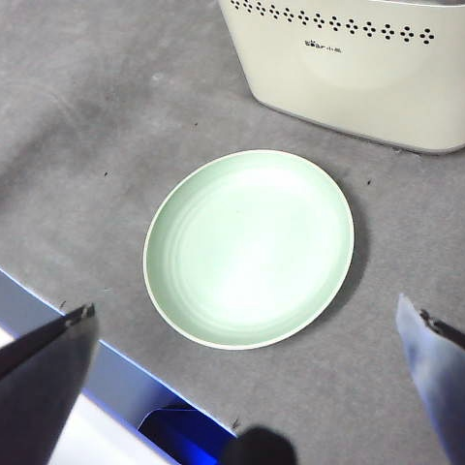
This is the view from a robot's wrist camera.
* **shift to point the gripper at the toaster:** 4.7 inches right, 2.5 inches up
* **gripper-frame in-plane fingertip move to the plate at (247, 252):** 0.1 inches left, 3.7 inches down
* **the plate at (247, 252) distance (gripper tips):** 10.9 inches
